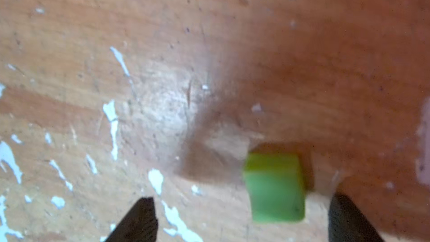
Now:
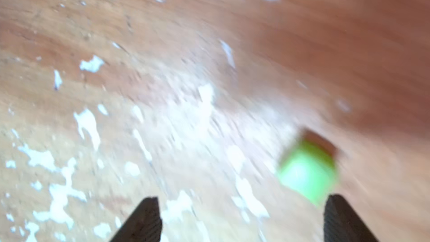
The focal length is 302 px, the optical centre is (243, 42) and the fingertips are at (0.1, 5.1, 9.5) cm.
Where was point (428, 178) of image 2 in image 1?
[377, 188]
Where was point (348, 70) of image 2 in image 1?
[252, 63]
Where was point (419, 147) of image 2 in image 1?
[356, 149]
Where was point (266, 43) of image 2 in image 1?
[157, 43]
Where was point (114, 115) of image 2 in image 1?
[28, 143]
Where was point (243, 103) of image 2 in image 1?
[149, 116]
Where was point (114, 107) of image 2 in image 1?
[25, 135]
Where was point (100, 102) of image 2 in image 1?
[12, 131]
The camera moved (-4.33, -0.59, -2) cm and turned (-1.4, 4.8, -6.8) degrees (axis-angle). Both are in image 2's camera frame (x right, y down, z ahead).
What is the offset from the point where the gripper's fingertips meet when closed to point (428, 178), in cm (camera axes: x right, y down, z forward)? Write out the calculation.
Same point in image 1: (377, 188)
Lens distortion: small
Corrected for the turn = (377, 188) rotated by (1.4, -4.8, 6.8) degrees = (330, 187)
Disparity in x = 330 − 428 = -98 px
Pixels from centre = 330 − 243 = 87 px
Depth = (focal length × move right − pixels from centre × move ahead) / disparity = (302 × (-4.33) − 87 × (-2)) / (-98) = (-1307.66 − (-174)) / (-98) = -1133.66 / (-98) = 11.6 cm
Right of the camera ≈ 7.1 cm
Down from the camera ≈ 4.9 cm
From the fingertips = (right, down, depth) − fingertips = (7.1, 4.9, 11.6) − (0.1, 5.1, 9.5) = (7.0, -0.2, 2.1) cm
Between the fingers? no
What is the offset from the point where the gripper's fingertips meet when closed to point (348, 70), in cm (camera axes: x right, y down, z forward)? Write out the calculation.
Same point in image 1: (252, 63)
Lens distortion: small
Corrected for the turn = (252, 63) rotated by (1.4, -4.8, 6.8) degrees = (225, 55)
Disparity in x = 225 − 348 = -123 px
Pixels from centre = 225 − 243 = -18 px
Depth = (focal length × move right − pixels from centre × move ahead) / disparity = (302 × (-4.33) − (-18) × (-2)) / (-123) = (-1307.66 − 36) / (-123) = -1343.66 / (-123) = 10.9 cm
Right of the camera = (x − centre x) × depth / focal length = (348 − 243) × 10.9 / 302 = 3.8 cm
Down from the camera = (y − centre y) × depth / focal length = (70 − 42) × 10.9 / 302 = 1.0 cm
From the fingertips = (right, down, depth) − fingertips = (3.8, 1.0, 10.9) − (0.1, 5.1, 9.5) = (3.7, -4.1, 1.4) cm
Between the fingers? no
